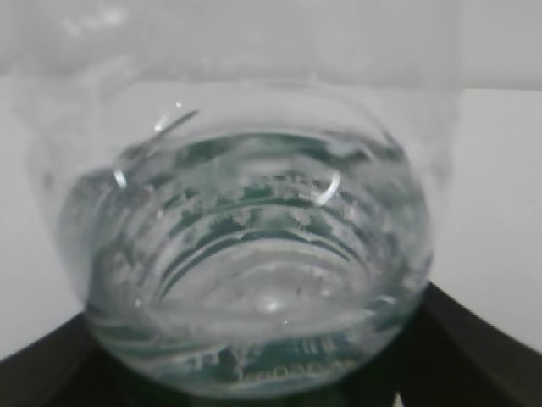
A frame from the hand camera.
The spot at (384, 29) and the spot at (484, 154): which of them is farther from the lens?
The spot at (384, 29).
Please tell me the depth of the spot at (455, 189) as seen from the camera.
223mm.
From where this photo was taken, how far away is the spot at (322, 35)?
338mm.
What's the range from the camera to the spot at (42, 236)?
200mm.
Which is the closer of the two, the spot at (420, 25) or the spot at (411, 154)?
The spot at (411, 154).
Could you tell me how far apart the spot at (42, 236) and the spot at (420, 25) really are?
298mm.
